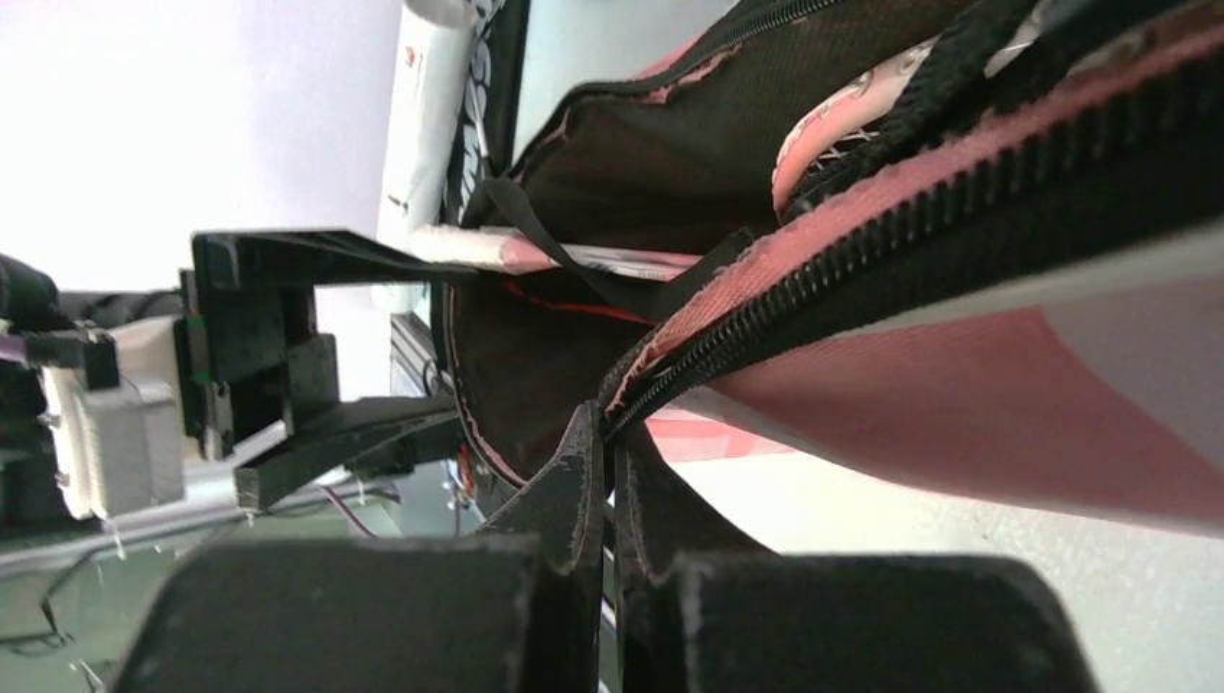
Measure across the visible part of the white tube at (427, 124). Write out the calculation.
Real size ≈ 6.2 cm
Opposite edges: (390, 117), (454, 129)
Apparent size = √((454 - 390)² + (129 - 117)²) = 65 px
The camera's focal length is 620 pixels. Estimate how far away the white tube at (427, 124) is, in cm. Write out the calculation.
Distance = focal length · real size / apparent size = 620 · 6.2 / 65 = 59.1 cm
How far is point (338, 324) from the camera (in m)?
0.940
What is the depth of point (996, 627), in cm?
3.1
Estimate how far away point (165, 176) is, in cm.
74.9
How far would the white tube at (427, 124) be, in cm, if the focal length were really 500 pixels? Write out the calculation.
Distance = focal length · real size / apparent size = 500 · 6.2 / 65 = 47.7 cm
